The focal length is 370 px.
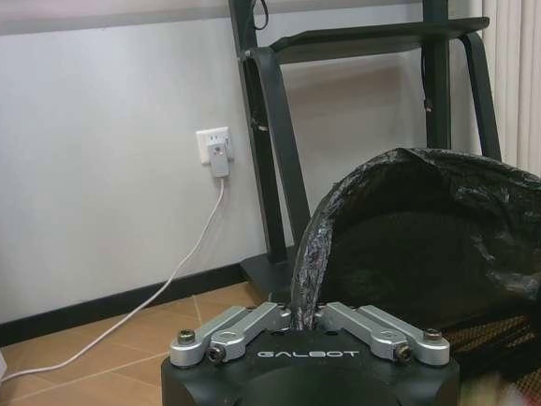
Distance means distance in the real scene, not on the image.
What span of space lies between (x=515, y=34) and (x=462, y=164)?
3.348 feet

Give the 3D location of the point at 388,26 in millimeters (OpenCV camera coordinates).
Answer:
(227, -337, 705)

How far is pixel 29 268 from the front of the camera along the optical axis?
2.910 ft

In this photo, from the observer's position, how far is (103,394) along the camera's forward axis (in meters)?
0.688

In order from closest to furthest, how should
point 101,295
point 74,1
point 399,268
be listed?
point 399,268
point 74,1
point 101,295

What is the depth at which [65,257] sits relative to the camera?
2.975 feet

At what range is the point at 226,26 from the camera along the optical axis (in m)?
0.909

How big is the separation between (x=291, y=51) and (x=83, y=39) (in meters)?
0.468

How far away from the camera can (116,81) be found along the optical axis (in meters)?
0.862

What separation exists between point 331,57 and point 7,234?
0.879 metres

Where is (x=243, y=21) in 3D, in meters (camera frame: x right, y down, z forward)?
(-0.055, -0.379, 0.780)

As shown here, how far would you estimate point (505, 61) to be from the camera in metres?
0.989

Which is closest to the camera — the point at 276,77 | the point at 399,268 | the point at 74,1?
the point at 399,268

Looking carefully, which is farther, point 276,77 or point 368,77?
point 368,77

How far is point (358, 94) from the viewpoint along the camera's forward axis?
3.438ft

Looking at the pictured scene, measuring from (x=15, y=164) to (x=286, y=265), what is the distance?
2.180 ft

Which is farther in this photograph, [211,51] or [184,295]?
[184,295]

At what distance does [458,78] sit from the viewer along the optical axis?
103.4 cm

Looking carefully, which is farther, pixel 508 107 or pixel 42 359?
pixel 508 107

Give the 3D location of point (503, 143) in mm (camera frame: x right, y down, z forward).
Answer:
(661, -169, 1031)

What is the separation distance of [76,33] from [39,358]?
73.1 centimetres

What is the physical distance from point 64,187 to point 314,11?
0.764m

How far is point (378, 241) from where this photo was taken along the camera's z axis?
266 mm
